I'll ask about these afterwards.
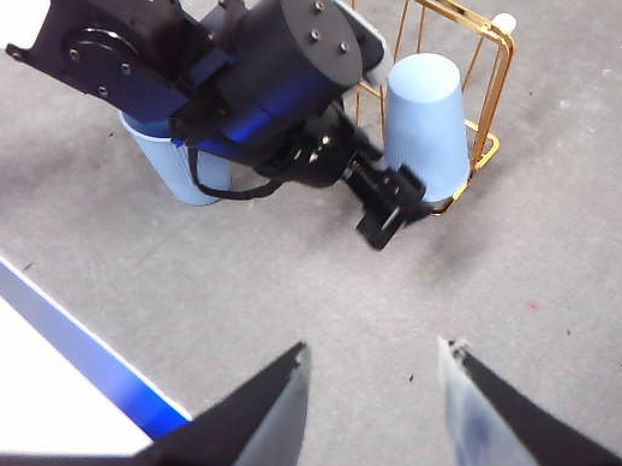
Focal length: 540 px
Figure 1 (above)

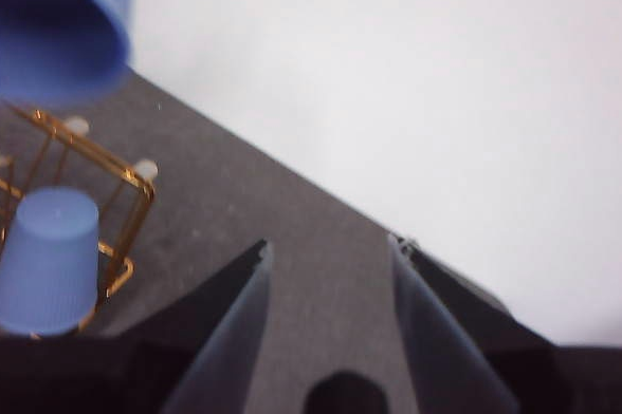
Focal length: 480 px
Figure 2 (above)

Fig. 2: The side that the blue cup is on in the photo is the left.
